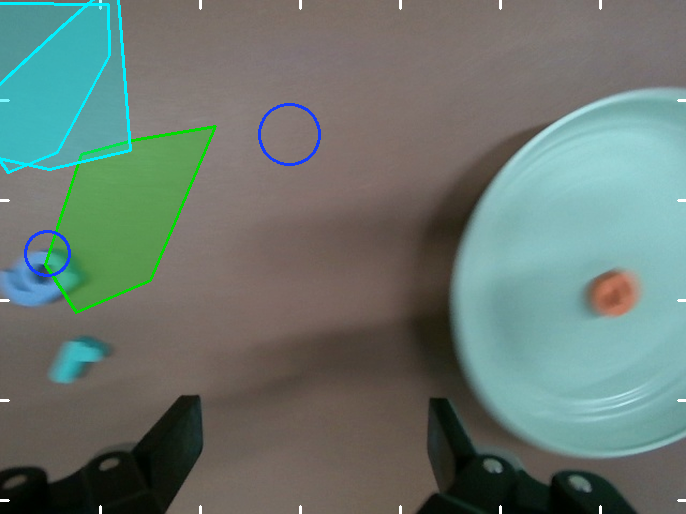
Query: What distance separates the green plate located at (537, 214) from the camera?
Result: approx. 22.7 cm
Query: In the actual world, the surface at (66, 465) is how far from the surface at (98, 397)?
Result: approx. 4.5 cm
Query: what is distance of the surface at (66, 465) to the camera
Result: approx. 23.4 cm
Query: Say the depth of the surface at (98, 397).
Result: approx. 22.9 cm
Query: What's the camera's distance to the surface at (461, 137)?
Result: approx. 22.2 cm
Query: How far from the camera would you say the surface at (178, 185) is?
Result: approx. 21.3 cm
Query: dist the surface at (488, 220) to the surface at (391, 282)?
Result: approx. 6.1 cm
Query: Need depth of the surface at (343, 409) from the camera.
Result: approx. 24.4 cm
